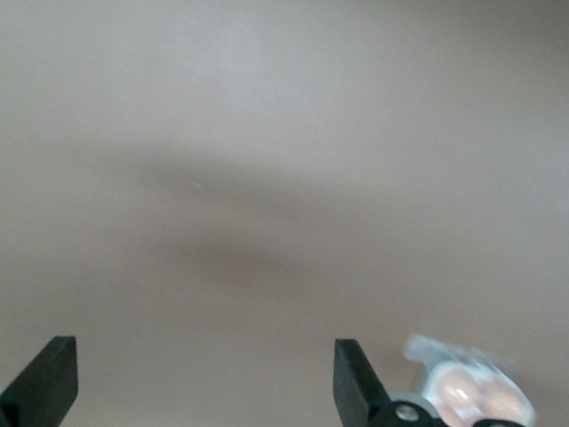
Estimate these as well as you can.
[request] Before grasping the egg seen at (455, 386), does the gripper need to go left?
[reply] Nope
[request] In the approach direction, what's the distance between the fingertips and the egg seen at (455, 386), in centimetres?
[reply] 29.5 centimetres
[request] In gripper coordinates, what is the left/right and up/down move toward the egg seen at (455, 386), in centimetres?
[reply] Right: 25.1 centimetres, then down: 18.8 centimetres
